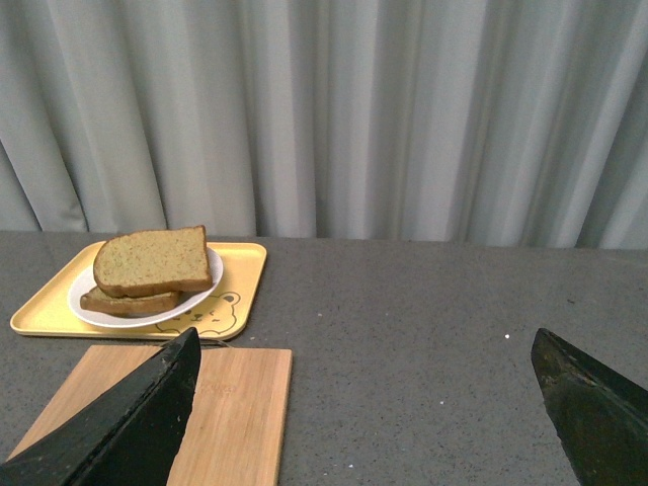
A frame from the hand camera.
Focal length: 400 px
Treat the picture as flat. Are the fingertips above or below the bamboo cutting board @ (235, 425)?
above
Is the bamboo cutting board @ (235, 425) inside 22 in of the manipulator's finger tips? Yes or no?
yes
